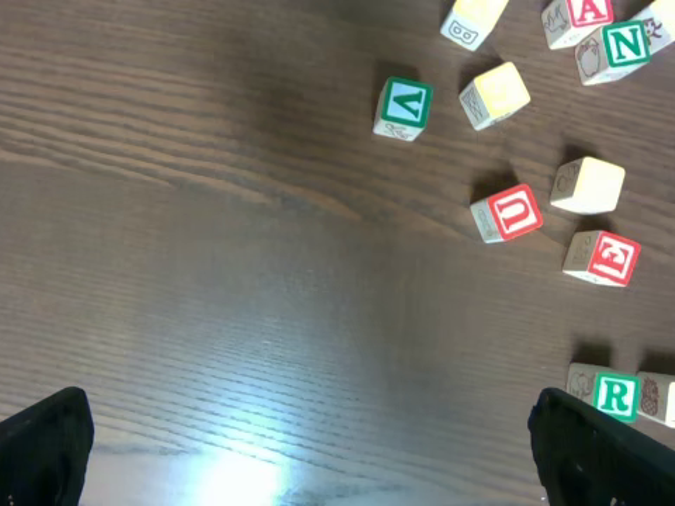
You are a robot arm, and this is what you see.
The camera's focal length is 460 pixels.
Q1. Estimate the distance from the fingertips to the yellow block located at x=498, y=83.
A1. 28.1cm

